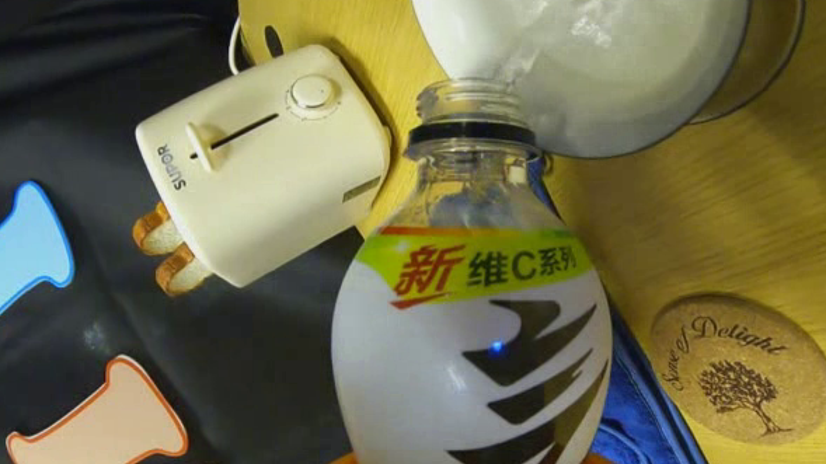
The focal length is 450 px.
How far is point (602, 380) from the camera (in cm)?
8.6
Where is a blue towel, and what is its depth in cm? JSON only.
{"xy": [648, 446], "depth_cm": 23.4}
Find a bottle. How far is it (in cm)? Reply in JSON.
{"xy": [473, 338], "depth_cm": 7.3}
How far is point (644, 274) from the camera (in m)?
0.172
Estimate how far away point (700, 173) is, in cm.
12.8
